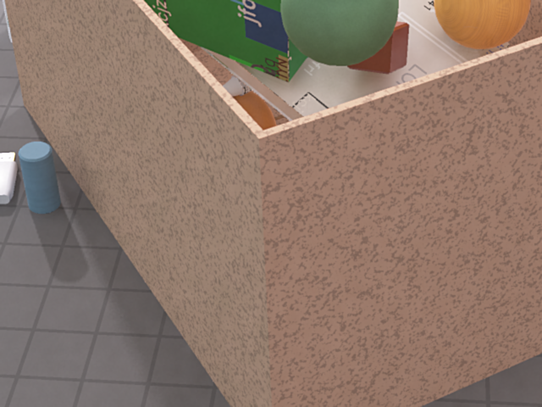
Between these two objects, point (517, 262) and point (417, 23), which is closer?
point (517, 262)

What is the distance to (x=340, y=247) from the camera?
625mm

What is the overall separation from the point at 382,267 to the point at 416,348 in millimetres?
72

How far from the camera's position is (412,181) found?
0.624 m

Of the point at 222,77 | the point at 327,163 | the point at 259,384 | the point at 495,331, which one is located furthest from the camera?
the point at 222,77

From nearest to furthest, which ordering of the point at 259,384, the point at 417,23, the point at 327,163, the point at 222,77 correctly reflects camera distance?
the point at 327,163, the point at 259,384, the point at 417,23, the point at 222,77

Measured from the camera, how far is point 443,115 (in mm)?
608

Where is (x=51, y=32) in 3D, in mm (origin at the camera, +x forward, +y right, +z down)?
(830, -140, -109)

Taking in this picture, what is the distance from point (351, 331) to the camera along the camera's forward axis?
2.180ft

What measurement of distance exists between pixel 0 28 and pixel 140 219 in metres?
0.352

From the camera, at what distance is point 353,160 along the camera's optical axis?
0.596 meters

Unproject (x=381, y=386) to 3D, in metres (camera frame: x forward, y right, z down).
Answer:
(0.703, 0.060, 0.098)

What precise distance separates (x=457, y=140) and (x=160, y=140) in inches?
6.43

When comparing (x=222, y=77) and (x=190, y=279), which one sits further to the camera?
(x=222, y=77)

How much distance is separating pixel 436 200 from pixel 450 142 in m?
0.034

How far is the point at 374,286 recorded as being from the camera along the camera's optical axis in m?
0.653

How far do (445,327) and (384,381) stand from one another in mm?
44

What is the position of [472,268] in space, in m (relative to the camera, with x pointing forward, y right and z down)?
(0.684, 0.106, 0.034)

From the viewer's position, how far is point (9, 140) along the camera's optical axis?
943 mm

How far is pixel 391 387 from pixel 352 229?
12.6 cm

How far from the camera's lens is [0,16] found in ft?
3.542

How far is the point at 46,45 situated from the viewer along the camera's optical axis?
85.3 centimetres
